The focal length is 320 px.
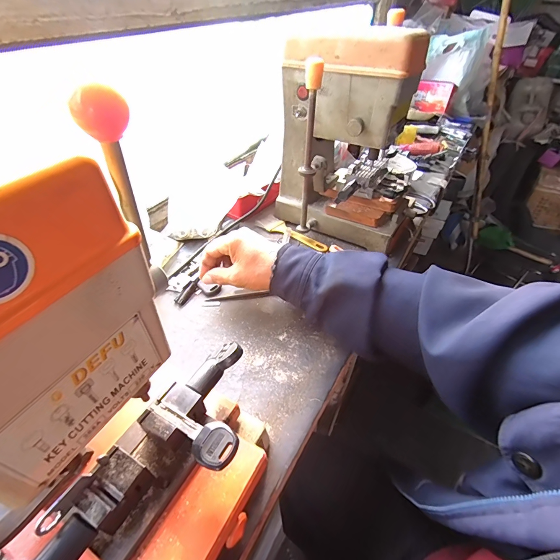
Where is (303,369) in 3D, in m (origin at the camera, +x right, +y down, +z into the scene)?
(0.028, 0.107, 0.384)

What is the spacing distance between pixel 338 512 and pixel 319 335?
0.339 metres

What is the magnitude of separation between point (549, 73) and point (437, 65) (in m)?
0.865

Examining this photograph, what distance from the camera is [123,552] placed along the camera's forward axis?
0.632ft

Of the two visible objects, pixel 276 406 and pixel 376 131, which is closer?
pixel 276 406

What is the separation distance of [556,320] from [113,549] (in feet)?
1.126

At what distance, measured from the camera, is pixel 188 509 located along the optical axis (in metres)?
0.216

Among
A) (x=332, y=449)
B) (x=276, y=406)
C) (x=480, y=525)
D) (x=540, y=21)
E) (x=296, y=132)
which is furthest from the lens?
(x=540, y=21)

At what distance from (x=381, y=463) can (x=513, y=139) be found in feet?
5.343

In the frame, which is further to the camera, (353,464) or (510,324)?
(353,464)

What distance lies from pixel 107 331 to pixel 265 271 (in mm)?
245

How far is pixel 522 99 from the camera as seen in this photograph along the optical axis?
4.669 feet

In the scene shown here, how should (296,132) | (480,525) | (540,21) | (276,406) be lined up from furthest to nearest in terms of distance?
(540,21), (296,132), (276,406), (480,525)

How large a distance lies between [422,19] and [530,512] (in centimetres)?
111.2

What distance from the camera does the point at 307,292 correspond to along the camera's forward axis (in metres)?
0.384

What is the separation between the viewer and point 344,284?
1.185 feet

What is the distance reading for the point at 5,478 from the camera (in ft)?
0.448

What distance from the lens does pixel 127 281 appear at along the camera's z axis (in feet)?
0.500

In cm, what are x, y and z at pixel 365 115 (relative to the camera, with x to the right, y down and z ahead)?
(11.8, -22.8, 44.7)

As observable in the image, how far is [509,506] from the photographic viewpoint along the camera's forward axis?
0.233 meters

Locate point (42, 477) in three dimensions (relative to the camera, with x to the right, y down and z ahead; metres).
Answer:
(-0.112, 0.093, 0.153)

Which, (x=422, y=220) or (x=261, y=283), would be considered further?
(x=422, y=220)

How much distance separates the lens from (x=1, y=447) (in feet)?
0.424
